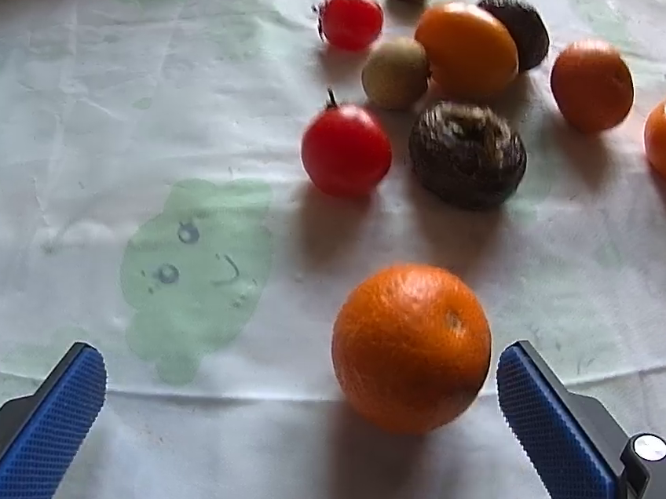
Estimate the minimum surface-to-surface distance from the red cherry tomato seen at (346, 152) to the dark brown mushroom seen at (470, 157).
1.0 cm

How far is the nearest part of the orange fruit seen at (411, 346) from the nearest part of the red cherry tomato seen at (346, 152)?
3.9 cm

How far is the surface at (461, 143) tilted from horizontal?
26 deg

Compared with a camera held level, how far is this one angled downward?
59 deg

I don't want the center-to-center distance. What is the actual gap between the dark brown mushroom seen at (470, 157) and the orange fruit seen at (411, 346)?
4.3 cm

